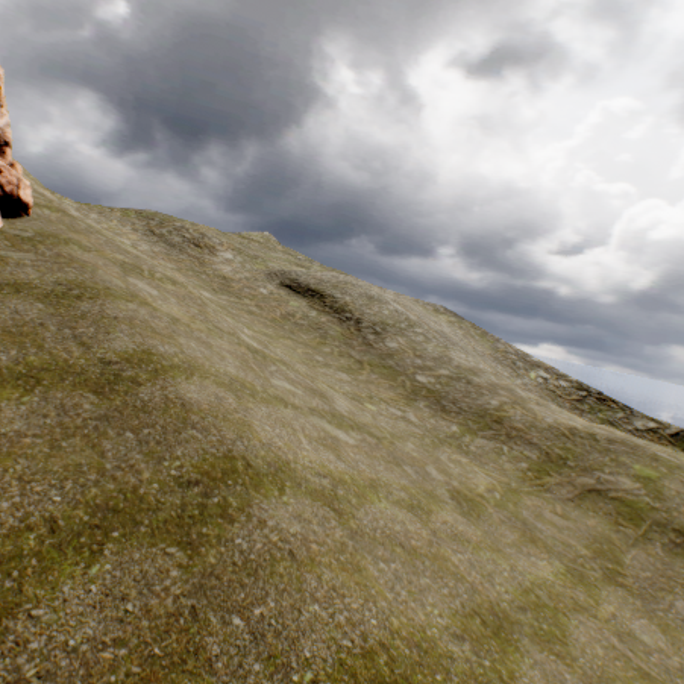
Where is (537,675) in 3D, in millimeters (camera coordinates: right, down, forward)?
(2922, 5045, 8450)

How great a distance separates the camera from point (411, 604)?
7.71 meters

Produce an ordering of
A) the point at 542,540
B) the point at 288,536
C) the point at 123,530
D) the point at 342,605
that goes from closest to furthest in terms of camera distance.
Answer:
the point at 123,530 < the point at 342,605 < the point at 288,536 < the point at 542,540

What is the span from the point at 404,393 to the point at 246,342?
10654 mm

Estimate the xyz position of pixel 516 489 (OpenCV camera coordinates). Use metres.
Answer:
(5.91, 4.97, 18.29)

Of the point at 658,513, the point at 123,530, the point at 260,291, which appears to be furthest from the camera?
the point at 260,291

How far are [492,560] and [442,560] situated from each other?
7.41ft

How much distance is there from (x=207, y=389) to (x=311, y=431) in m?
3.05

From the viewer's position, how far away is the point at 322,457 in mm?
10414

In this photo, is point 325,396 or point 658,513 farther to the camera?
point 658,513

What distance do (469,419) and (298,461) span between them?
15042 mm

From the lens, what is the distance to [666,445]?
40716mm

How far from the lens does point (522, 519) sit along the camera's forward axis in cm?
1579

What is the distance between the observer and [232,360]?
1262 centimetres

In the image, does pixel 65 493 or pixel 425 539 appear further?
pixel 425 539

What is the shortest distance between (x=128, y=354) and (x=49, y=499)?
3.65 meters

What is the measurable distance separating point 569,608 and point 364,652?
293 inches

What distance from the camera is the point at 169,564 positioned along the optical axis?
593cm

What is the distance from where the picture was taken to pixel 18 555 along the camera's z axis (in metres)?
5.30

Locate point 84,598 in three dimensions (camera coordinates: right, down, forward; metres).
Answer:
(-2.77, 2.71, 5.24)

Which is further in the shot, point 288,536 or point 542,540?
point 542,540

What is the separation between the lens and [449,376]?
87.2 ft

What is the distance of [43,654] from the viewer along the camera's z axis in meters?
4.69
